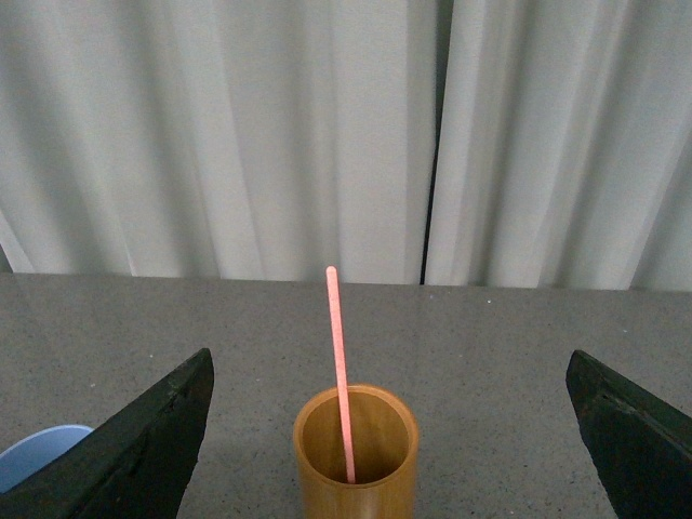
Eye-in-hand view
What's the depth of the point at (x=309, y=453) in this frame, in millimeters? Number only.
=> 286
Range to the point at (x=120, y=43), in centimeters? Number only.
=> 51
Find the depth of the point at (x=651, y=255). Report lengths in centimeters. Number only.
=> 64
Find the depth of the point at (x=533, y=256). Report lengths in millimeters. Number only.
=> 626
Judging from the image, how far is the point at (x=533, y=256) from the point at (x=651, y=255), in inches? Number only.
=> 7
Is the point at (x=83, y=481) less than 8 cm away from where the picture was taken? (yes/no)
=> yes
